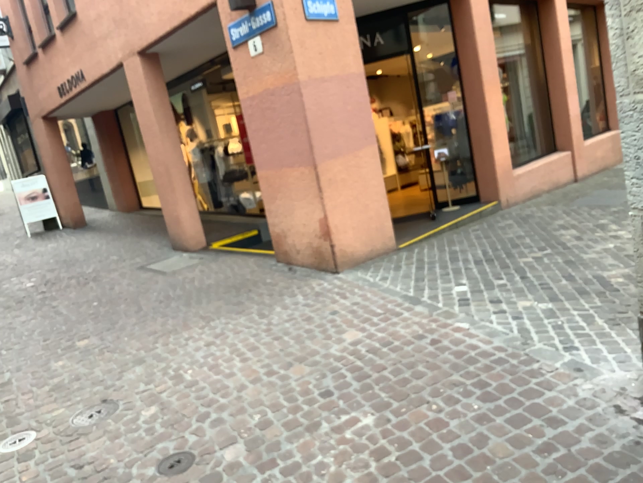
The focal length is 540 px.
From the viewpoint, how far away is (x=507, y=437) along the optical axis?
2.29 meters

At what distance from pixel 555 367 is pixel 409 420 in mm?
826

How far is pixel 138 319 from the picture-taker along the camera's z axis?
4.85m

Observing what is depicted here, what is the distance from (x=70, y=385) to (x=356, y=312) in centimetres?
210

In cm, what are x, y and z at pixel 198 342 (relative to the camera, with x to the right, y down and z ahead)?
(-88, 75, 406)

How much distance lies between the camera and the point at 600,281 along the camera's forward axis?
13.0ft

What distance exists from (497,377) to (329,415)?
2.90 ft

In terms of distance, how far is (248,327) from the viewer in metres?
4.17

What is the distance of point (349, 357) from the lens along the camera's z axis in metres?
3.35

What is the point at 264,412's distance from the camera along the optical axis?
290 cm

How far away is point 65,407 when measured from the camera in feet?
11.2

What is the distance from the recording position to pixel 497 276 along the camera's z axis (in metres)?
4.37

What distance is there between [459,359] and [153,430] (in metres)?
1.74

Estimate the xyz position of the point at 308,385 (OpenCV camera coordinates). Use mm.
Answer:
(-39, 822, 3102)

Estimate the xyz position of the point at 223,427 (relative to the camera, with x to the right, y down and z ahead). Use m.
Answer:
(-0.49, 0.98, 2.84)

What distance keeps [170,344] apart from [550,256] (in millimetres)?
3302

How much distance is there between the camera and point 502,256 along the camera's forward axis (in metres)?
4.96

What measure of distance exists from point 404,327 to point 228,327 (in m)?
1.42
